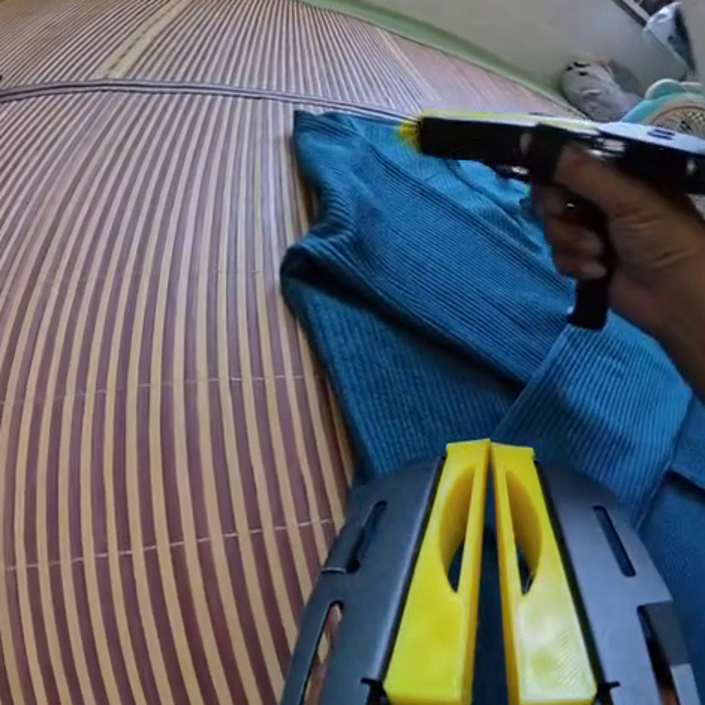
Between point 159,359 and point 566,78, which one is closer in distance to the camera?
point 159,359

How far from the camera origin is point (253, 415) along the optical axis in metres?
0.23

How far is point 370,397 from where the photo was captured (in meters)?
0.23

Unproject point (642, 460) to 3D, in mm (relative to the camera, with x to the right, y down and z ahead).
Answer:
(245, 85, 294)

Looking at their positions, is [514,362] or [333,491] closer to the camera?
[333,491]

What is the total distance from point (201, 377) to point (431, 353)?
146mm

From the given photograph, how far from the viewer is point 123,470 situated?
0.626 ft

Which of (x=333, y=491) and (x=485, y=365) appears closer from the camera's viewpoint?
(x=333, y=491)

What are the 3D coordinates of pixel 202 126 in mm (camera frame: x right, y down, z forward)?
(-159, -226, 401)

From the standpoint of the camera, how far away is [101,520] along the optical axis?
0.572 feet

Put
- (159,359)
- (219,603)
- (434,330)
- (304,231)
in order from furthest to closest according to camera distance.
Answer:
(304,231), (434,330), (159,359), (219,603)

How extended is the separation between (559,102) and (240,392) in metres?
1.55

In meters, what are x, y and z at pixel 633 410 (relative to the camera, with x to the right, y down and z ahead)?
(0.265, 0.047, 0.340)

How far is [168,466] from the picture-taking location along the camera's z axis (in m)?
0.20

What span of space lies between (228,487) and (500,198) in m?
0.44

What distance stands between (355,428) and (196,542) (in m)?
0.09

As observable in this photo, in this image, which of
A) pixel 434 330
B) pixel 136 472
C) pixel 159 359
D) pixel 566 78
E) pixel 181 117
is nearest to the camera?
pixel 136 472

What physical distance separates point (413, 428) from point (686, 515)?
29.1cm

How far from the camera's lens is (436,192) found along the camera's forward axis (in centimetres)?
42.0

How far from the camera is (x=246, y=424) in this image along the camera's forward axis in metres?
0.22

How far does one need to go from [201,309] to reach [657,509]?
1.261 ft

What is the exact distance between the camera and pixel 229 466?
206 millimetres

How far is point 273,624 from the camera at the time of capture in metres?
0.17
